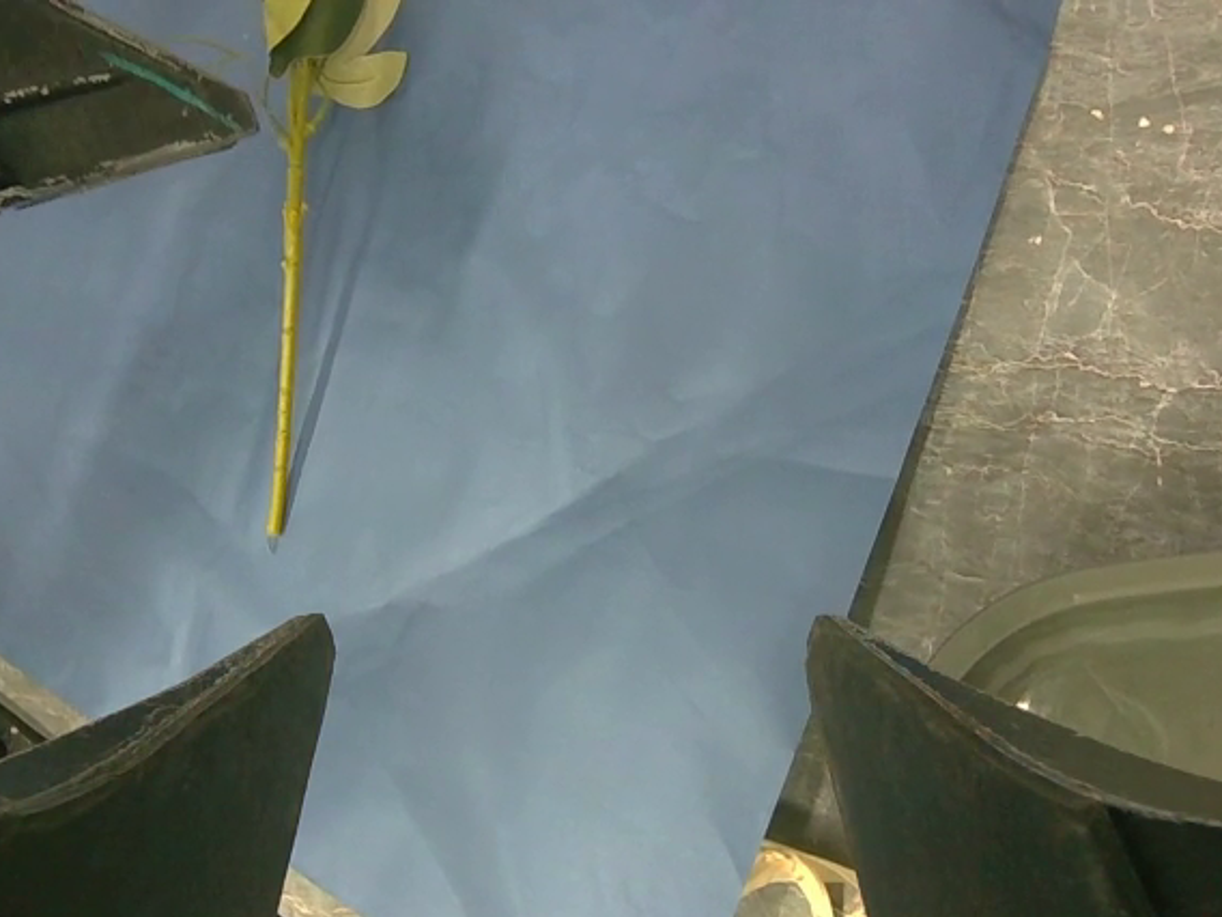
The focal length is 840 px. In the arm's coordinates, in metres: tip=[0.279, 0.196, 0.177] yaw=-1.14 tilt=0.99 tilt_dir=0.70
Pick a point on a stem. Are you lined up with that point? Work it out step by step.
Stem: at (304, 74)
Where the gripper would land, going straight down: (739, 608)
Offset right in the picture ≈ -0.169 m
Offset up in the picture ≈ 0.220 m
Picture right, in the arm's axes = (cos(yaw), sin(yaw)) = (cos(-1.14), sin(-1.14)) = (0.418, -0.909)
Picture up, in the arm's axes = (-sin(yaw), cos(yaw)) = (0.909, 0.418)
Move = offset right * picture right + offset up * picture up = -0.169 * (0.418, -0.909) + 0.220 * (0.909, 0.418) = (0.129, 0.246) m
New position = tip + move = (0.279, 0.196) + (0.129, 0.246) = (0.408, 0.442) m
Length of the move = sqrt(0.129^2 + 0.246^2) = 0.278 m
Lined up (within 0.02 m)? 0.278 >= 0.02, so no
